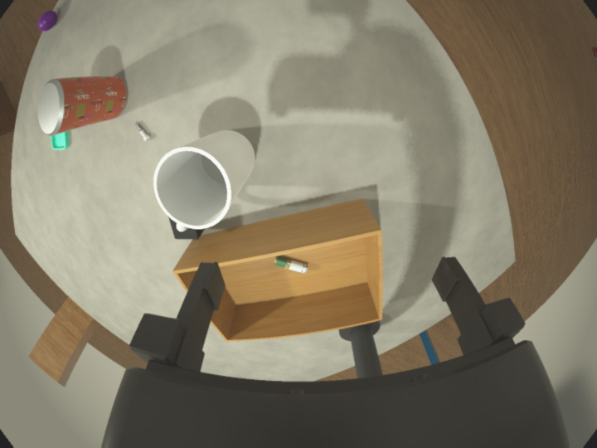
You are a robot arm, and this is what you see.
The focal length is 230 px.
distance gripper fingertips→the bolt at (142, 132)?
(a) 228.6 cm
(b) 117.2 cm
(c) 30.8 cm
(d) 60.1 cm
(c) 30.8 cm
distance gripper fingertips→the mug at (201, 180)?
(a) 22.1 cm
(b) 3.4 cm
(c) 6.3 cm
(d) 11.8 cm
(a) 22.1 cm
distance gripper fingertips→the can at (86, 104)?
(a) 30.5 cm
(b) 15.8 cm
(a) 30.5 cm
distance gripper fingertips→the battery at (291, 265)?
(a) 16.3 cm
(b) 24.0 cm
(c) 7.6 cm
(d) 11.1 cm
(b) 24.0 cm
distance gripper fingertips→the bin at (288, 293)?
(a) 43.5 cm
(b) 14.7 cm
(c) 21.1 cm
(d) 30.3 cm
(d) 30.3 cm
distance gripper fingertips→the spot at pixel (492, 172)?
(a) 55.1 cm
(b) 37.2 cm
(b) 37.2 cm
